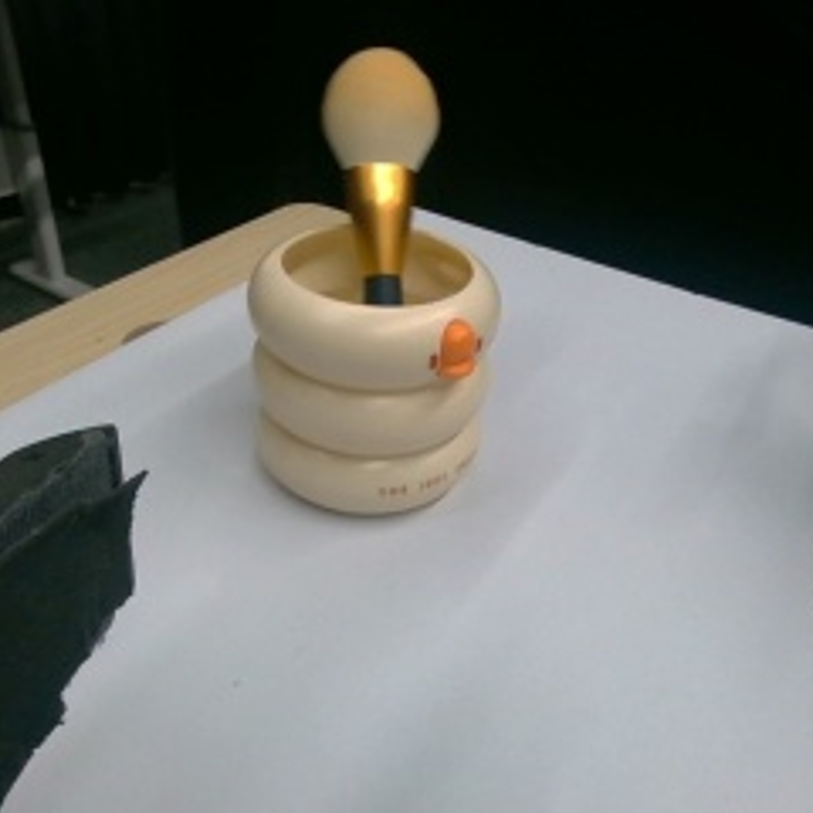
1. Determine whether the gold ferrule near <374, 181> is narrower than 0.011m.
No.
2. Depth to the gold ferrule near <374, 181>, please. (Unit: m)
0.303m.
3. How far from the camera would you say the makeup brush is? (Unit: m)
0.300m.
4. From the cup near <370, 370>, how far is the gold ferrule near <374, 181>? (Unit: m)
0.087m.
